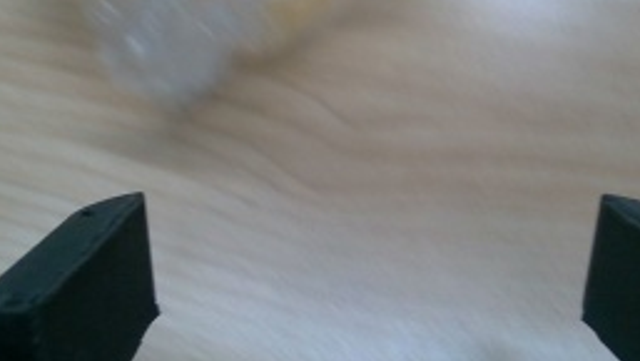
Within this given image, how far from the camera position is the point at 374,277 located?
0.136 m

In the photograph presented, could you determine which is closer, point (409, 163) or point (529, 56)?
point (409, 163)

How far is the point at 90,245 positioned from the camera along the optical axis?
0.251 feet

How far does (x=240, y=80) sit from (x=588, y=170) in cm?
10.8

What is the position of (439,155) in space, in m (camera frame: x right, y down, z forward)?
(0.034, -0.007, 0.156)

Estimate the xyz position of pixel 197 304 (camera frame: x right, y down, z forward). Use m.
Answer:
(-0.030, 0.031, 0.133)

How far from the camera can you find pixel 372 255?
13.9 cm

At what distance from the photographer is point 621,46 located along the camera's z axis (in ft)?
0.587

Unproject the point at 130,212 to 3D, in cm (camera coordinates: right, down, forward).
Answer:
(-3.1, 0.5, 8.8)

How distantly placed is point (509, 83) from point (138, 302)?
13.1cm

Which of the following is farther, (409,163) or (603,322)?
(409,163)

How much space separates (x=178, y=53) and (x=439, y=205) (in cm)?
9.4

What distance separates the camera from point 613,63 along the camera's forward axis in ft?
0.571

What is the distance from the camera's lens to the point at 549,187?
0.149 meters

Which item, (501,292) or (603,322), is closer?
(603,322)

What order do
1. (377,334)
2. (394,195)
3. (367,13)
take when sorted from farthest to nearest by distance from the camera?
(367,13) > (394,195) > (377,334)

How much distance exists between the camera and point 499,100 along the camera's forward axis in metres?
0.167

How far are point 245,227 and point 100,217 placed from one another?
2.43 inches

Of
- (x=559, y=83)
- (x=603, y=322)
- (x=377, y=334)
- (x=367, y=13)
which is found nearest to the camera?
(x=603, y=322)

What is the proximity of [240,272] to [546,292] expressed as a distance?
7.6cm

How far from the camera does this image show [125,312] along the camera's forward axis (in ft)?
0.278

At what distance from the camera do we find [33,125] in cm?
16.8

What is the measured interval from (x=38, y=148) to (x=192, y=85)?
50 mm
